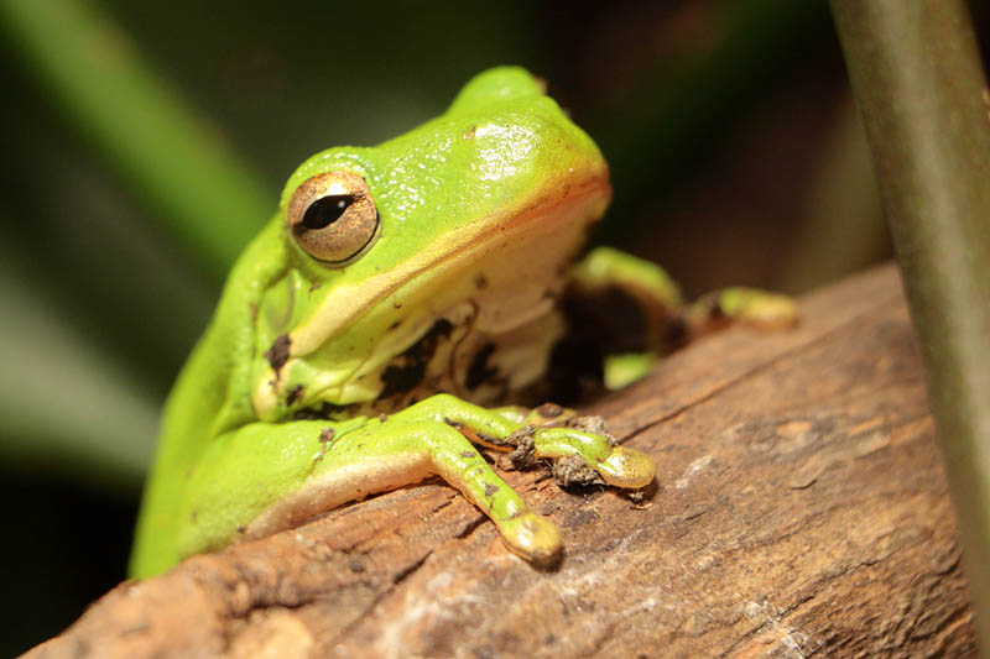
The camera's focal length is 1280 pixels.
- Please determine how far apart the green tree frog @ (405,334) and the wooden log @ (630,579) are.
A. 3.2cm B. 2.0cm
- A
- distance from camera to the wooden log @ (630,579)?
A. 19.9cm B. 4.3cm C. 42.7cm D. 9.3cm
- D
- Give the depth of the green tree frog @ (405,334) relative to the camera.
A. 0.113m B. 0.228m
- A
